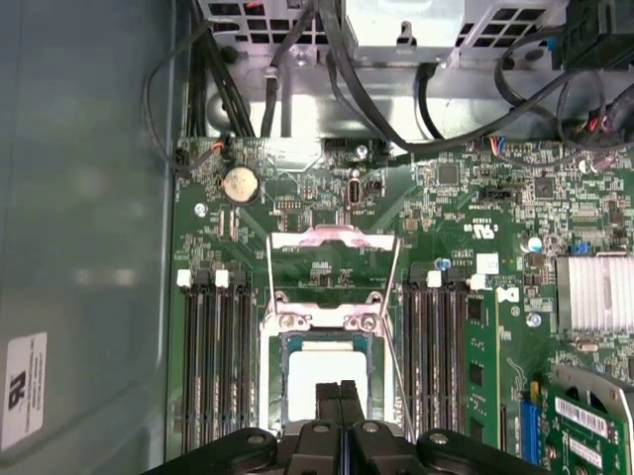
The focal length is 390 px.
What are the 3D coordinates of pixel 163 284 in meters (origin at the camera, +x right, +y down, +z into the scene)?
(-0.085, 0.024, 0.220)

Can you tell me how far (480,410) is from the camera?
20.3 cm

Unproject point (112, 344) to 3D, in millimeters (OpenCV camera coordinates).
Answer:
(-86, 44, 166)

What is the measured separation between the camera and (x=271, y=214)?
0.758 ft

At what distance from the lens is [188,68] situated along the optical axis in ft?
0.83

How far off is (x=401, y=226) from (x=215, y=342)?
12.6cm

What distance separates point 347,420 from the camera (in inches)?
4.76

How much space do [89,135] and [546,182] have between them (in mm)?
241

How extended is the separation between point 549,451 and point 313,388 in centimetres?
12.6

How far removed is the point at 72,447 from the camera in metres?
0.14

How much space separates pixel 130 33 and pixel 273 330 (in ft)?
0.54

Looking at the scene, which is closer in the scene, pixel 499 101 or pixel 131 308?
pixel 131 308

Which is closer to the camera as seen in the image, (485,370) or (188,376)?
(485,370)

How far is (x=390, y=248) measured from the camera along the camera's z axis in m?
0.23

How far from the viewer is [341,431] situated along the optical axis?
107 mm

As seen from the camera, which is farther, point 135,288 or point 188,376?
point 188,376

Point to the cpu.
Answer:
(310, 380)

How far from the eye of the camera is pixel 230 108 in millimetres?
245
